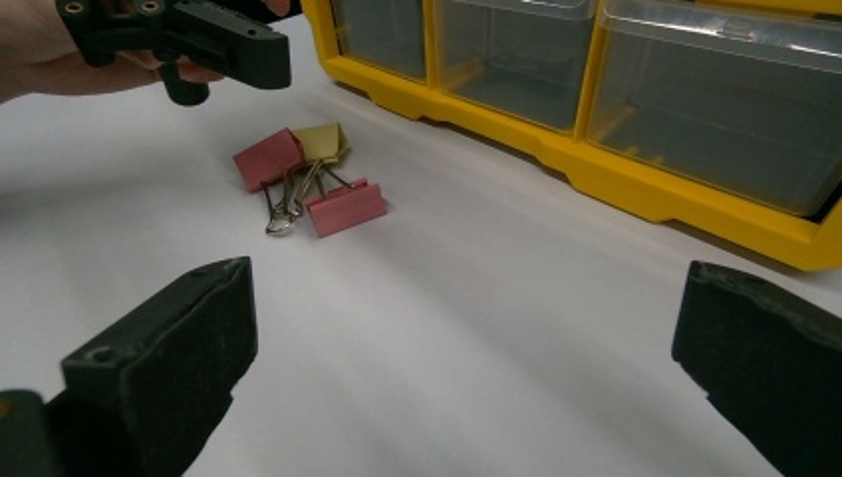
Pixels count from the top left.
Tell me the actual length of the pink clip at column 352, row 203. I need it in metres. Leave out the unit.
0.040
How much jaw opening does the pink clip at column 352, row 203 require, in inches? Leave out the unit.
1.0
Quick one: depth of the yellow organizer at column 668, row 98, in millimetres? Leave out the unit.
209
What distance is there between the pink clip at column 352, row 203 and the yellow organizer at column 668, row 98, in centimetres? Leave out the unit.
17.1
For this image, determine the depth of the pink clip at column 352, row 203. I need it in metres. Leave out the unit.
0.246
